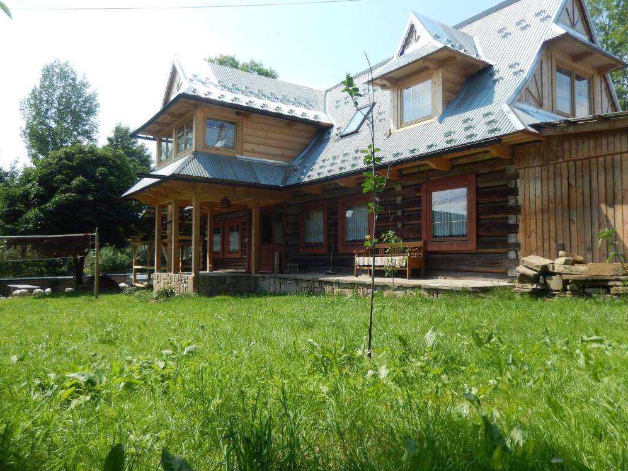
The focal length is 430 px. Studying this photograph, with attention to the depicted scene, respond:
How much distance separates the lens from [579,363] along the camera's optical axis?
3.09 meters

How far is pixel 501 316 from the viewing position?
18.4ft

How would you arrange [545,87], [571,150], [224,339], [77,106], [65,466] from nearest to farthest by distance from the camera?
[65,466], [224,339], [571,150], [545,87], [77,106]

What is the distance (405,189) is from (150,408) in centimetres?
978

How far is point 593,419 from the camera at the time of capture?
83.0 inches

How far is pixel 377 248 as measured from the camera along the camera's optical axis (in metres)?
11.7

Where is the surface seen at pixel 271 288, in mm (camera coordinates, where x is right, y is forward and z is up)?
(-1313, 13361, -1636)

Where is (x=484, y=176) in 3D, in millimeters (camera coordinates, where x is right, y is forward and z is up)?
(3848, 9654, 1328)

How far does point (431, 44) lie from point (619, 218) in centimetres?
640

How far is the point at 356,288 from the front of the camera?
10297 millimetres

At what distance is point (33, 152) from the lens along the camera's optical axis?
3726cm

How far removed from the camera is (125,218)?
19.5 meters

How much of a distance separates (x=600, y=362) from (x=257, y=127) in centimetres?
1361

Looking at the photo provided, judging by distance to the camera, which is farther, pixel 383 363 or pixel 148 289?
pixel 148 289

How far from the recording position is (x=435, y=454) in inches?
69.8

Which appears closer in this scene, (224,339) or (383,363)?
(383,363)

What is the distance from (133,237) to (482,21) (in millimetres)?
16988

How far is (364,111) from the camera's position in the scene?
1438 centimetres

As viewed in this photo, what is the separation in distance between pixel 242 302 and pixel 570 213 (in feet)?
22.7

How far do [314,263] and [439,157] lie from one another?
610 cm

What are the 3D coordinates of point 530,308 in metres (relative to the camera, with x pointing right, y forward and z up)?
(3.23, 6.41, -1.09)

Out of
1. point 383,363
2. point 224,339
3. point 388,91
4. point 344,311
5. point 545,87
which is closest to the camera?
point 383,363

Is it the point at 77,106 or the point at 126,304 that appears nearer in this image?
the point at 126,304
